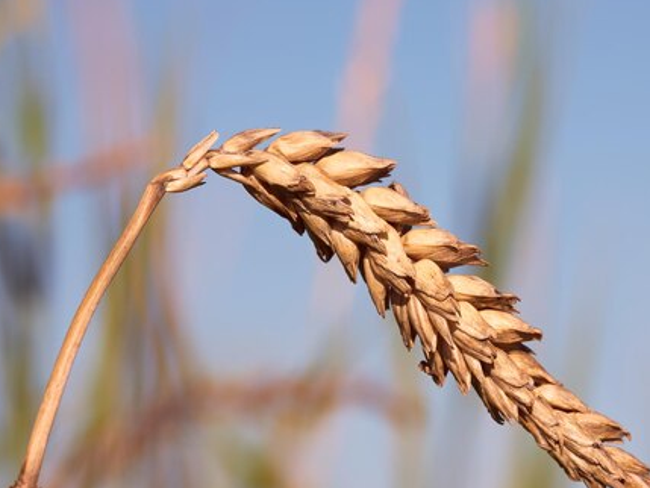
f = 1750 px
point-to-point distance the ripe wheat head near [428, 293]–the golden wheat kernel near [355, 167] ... 2.1cm
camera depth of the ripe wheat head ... 23.9cm
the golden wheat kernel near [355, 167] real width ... 0.5cm
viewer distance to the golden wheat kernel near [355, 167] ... 24.5cm
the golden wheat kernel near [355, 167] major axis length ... 1.1cm
